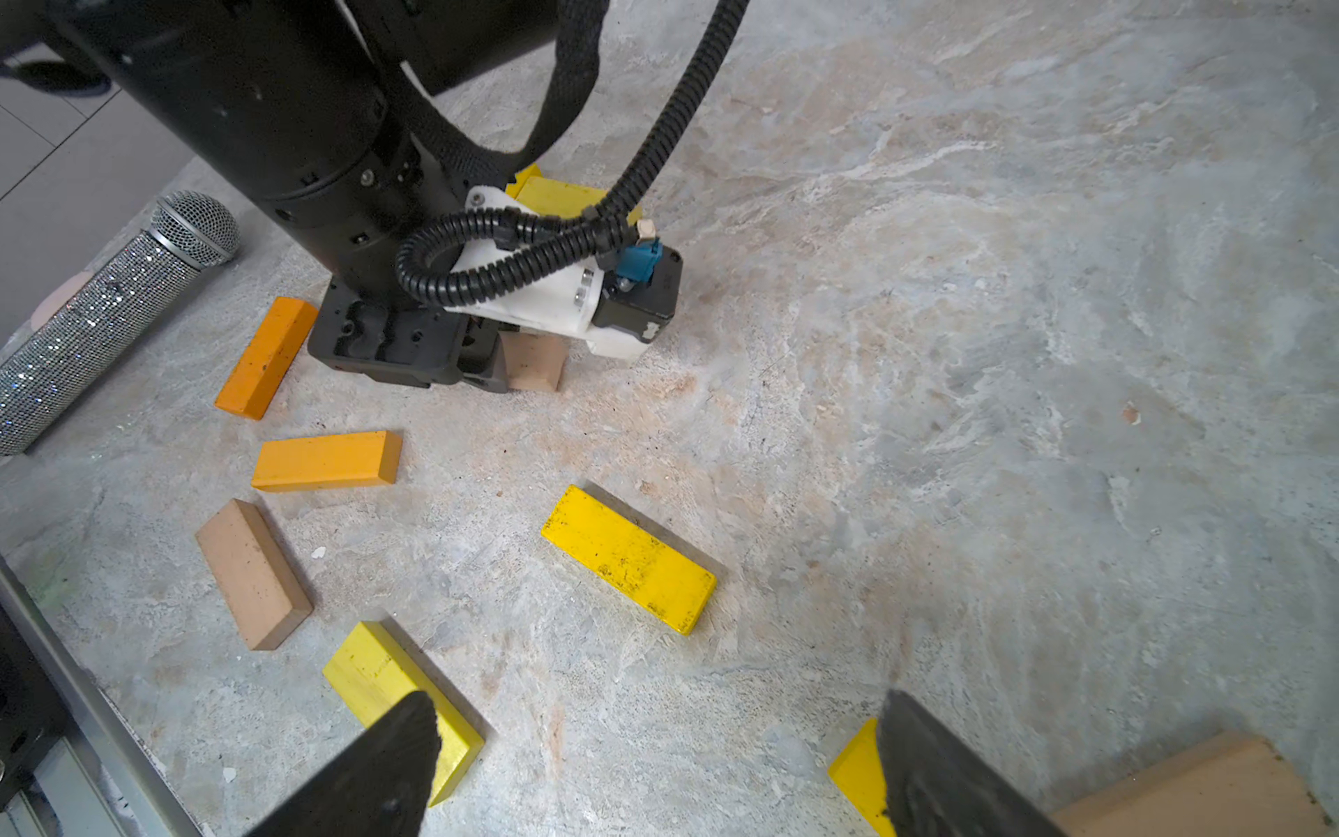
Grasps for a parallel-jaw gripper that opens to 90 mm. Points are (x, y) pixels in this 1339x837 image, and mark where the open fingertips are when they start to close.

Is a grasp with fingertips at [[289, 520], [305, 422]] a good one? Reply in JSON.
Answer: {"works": true}

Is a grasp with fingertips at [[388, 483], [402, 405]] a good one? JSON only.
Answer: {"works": false, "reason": "off_balance"}

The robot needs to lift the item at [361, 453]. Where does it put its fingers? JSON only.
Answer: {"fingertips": [[320, 506], [340, 427]]}

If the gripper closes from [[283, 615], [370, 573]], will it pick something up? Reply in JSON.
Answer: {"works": false, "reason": "finger_hits_object"}

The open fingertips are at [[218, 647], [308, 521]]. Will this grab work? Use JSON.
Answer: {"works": true}

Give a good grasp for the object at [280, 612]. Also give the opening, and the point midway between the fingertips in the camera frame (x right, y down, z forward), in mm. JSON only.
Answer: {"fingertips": [[219, 596], [301, 552]], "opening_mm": 57, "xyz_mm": [-239, 75, 289]}

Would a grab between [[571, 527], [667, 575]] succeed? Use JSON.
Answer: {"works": false, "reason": "too_narrow"}

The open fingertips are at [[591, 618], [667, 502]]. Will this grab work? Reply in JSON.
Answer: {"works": true}

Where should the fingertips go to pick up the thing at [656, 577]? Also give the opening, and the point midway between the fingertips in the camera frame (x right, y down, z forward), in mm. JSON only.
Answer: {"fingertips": [[602, 605], [653, 513]], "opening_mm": 52, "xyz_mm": [-11, 57, 249]}

